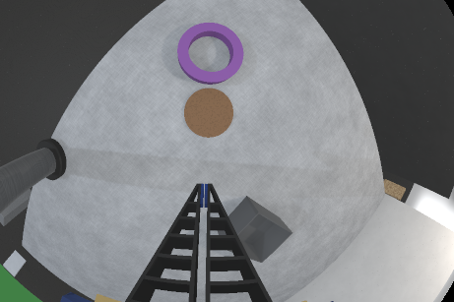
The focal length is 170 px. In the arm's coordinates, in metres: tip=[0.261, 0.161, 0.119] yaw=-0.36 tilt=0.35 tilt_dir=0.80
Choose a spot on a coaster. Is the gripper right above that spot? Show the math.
Coaster: at (208, 112)
Where the gripper would land: (193, 144)
Error right in the picture ≈ 0.026 m
Error up in the picture ≈ 0.058 m
Picture right, in the arm's axes = (cos(yaw), sin(yaw)) = (cos(-0.36), sin(-0.36)) = (0.936, -0.352)
Picture up, in the arm's axes = (-sin(yaw), cos(yaw)) = (0.352, 0.936)
Move = error right · picture right + error up · picture up = 0.026 · (0.936, -0.352) + 0.058 · (0.352, 0.936) = (0.045, 0.045) m
Goal = tip + move = (0.261, 0.161) + (0.045, 0.045) = (0.306, 0.206) m
Length of the move = √(0.045² + 0.045²) = 0.064 m
Lined up (within 0.02 m)? 0.064 ≥ 0.02, so no
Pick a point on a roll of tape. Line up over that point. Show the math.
Roll of tape: at (216, 33)
Where the gripper would land: (193, 144)
Error right in the picture ≈ 0.034 m
Error up in the picture ≈ 0.201 m
Picture right, in the arm's axes = (cos(yaw), sin(yaw)) = (cos(-0.36), sin(-0.36)) = (0.936, -0.352)
Picture up, in the arm's axes = (-sin(yaw), cos(yaw)) = (0.352, 0.936)
Move = error right · picture right + error up · picture up = 0.034 · (0.936, -0.352) + 0.201 · (0.352, 0.936) = (0.103, 0.176) m
Goal = tip + move = (0.261, 0.161) + (0.103, 0.176) = (0.364, 0.337) m
Length of the move = √(0.103² + 0.176²) = 0.204 m
Lined up to begin with (within 0.02 m)? 0.204 ≥ 0.02, so no
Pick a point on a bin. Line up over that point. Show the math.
Bin: at (258, 230)
Where the gripper would land: (193, 144)
Error right in the picture ≈ 0.154 m
Error up in the picture ≈ -0.213 m
Picture right, in the arm's axes = (cos(yaw), sin(yaw)) = (cos(-0.36), sin(-0.36)) = (0.936, -0.352)
Picture up, in the arm's axes = (-sin(yaw), cos(yaw)) = (0.352, 0.936)
Move = error right · picture right + error up · picture up = 0.154 · (0.936, -0.352) + (-0.213) · (0.352, 0.936) = (0.069, -0.254) m
Goal = tip + move = (0.261, 0.161) + (0.069, -0.254) = (0.330, -0.093) m
Length of the move = √(0.069² + (-0.254)²) = 0.263 m
Lined up to begin with (within 0.02 m)? 0.263 ≥ 0.02, so no
